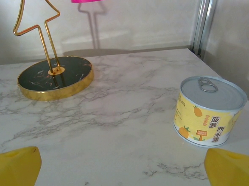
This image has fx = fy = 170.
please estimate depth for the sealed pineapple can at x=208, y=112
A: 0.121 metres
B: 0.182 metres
B
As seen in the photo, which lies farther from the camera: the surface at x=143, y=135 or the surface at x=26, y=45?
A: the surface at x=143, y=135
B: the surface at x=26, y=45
B
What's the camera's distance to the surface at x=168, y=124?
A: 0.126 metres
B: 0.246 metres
B
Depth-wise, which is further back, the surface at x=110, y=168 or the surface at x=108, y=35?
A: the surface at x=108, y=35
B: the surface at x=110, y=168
A
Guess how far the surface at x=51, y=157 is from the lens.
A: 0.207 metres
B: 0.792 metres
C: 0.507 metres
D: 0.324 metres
A
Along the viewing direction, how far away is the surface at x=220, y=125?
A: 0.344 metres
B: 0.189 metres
B
